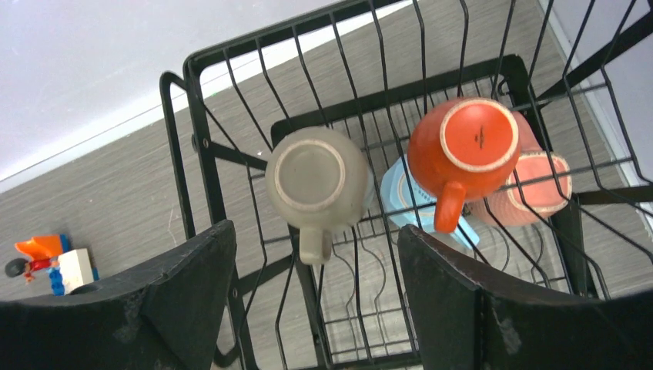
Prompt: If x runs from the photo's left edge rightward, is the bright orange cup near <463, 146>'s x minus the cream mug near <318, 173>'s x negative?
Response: No

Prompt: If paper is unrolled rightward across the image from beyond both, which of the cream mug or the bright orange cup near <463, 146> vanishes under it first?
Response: The cream mug

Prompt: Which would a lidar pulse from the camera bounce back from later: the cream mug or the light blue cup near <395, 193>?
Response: The light blue cup

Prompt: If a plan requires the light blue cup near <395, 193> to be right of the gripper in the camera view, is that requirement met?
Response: Yes

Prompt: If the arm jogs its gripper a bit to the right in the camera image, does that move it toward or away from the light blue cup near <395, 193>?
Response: Toward

